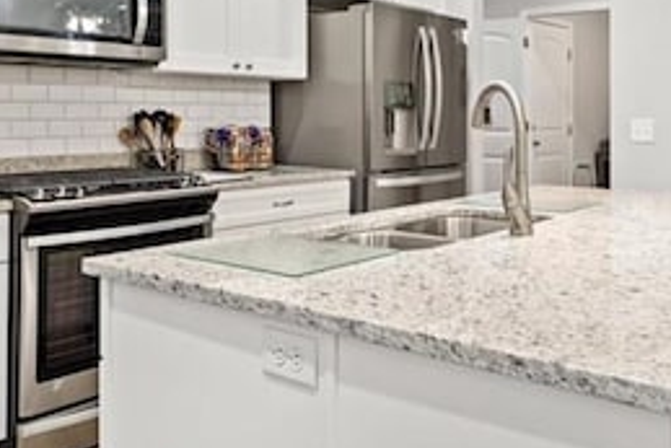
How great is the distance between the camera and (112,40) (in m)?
3.36

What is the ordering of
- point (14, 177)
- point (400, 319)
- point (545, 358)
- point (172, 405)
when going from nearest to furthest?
1. point (545, 358)
2. point (400, 319)
3. point (172, 405)
4. point (14, 177)

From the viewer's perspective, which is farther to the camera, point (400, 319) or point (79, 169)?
point (79, 169)

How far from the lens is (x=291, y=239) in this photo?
6.41ft

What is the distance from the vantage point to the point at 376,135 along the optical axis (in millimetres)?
4153

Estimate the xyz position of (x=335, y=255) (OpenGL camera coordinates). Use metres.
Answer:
(0.01, -0.06, -1.74)

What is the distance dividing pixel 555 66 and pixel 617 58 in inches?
104

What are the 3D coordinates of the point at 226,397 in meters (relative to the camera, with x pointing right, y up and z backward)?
(-0.18, -0.29, -1.51)

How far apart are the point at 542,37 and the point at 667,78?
2674mm

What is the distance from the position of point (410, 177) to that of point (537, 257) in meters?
2.65

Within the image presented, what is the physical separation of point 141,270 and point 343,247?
448 millimetres

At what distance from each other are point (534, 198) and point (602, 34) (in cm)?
517

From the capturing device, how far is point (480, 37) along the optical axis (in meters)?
4.91

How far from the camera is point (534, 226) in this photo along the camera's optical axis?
2219 millimetres

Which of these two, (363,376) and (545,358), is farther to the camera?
(363,376)

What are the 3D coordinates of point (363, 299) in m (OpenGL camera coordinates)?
(0.05, -0.12, -1.37)

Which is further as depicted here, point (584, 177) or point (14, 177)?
point (584, 177)

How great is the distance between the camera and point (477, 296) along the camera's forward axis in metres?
1.38

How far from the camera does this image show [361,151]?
4.15 metres

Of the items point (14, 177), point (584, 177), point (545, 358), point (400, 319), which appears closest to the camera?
point (545, 358)

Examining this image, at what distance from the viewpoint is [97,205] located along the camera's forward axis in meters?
2.97

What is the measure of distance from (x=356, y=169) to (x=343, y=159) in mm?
97

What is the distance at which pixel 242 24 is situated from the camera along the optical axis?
3933 mm
